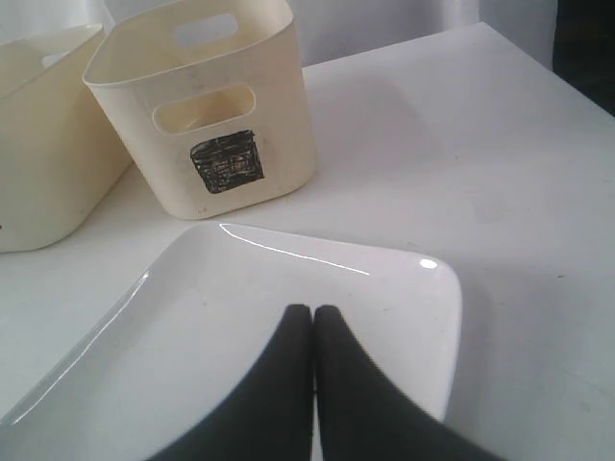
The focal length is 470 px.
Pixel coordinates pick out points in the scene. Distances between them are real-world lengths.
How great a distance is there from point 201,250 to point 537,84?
1.314 ft

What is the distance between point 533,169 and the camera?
41.1 cm

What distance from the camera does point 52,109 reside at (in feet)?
1.477

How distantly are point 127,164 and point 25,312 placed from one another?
0.225 m

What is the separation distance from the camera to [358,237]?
0.392 meters

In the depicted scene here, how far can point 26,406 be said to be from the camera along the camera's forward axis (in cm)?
32.6

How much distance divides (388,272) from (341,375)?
26.7 centimetres

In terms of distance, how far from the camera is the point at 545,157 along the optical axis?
421mm

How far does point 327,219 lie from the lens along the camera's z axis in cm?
42.0

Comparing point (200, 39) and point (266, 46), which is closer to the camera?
point (266, 46)

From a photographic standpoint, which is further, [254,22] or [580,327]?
[254,22]

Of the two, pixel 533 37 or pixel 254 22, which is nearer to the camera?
pixel 254 22

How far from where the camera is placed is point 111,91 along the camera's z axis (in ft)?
1.185

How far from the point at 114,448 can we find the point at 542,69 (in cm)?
55.4

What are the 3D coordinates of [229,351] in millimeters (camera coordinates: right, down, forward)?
(-54, 96, 329)

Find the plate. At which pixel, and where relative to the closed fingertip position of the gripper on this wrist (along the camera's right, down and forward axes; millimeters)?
(193, 307), offset (-87, 42, 249)

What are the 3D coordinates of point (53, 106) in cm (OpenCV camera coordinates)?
(-23.9, -10.0, 45.1)

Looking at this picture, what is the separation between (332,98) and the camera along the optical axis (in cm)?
61.2
